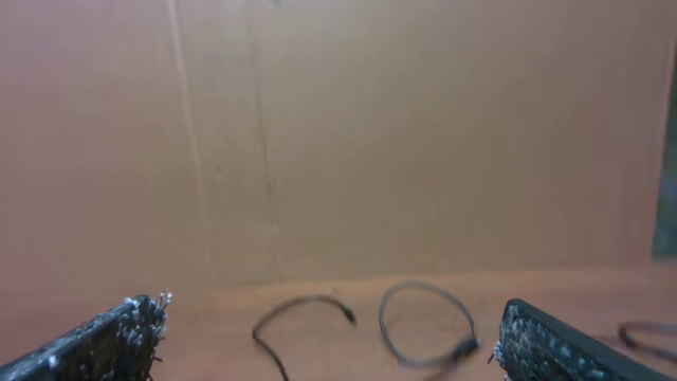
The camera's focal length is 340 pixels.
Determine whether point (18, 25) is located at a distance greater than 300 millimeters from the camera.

yes

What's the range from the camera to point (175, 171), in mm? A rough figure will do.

656 millimeters

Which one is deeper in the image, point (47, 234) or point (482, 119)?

point (47, 234)

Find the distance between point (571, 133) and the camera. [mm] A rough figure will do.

575 millimeters

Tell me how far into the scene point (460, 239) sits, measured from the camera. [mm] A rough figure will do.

628 millimeters

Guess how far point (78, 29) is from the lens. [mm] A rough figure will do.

622 millimeters

